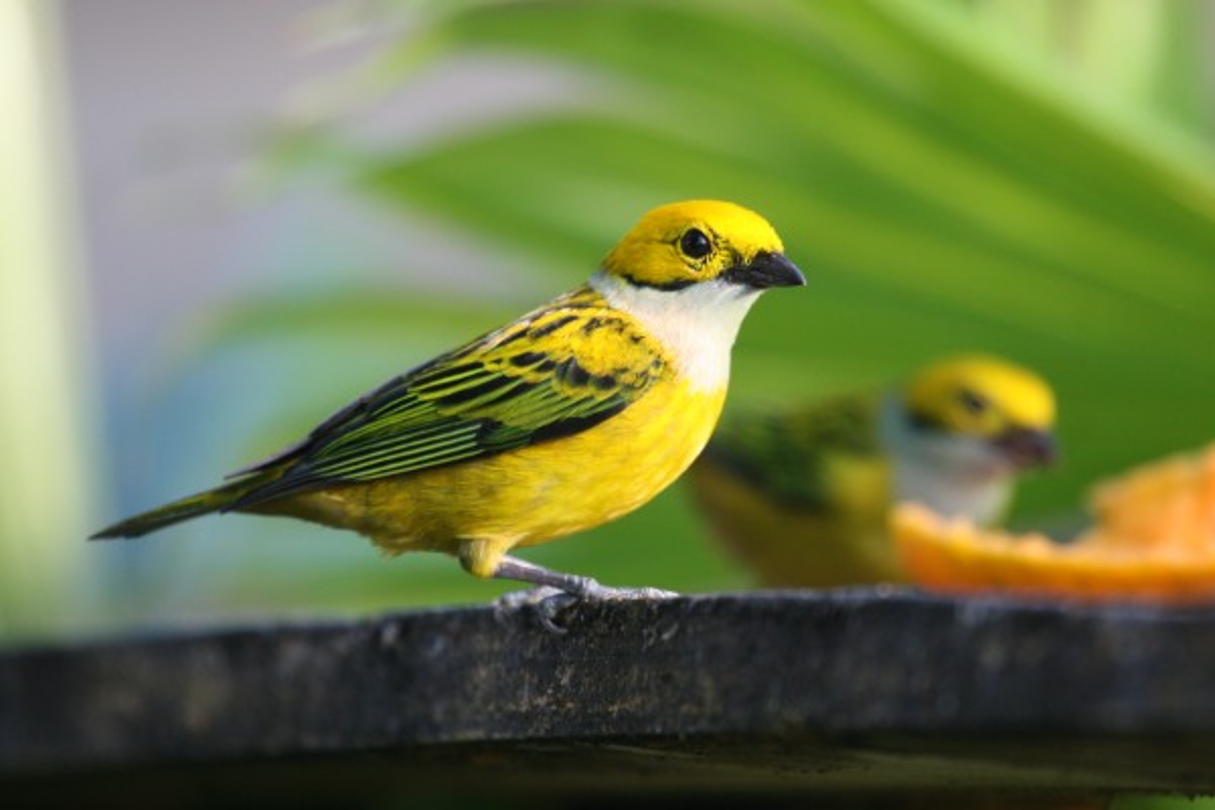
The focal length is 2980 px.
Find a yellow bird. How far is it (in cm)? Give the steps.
Position in the image: (531, 414)
Edge pixels: (94, 535), (798, 274)
Span in the image = sqrt((798 - 94)^2 + (535 - 274)^2) = 751 px
Physical span ≈ 12.6 cm
Depth = focal length * physical span / span in the image = 2980 * 12.6 / 751 = 50.0 cm
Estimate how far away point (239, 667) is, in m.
0.524
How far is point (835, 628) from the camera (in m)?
0.402
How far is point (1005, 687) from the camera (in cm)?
37.8
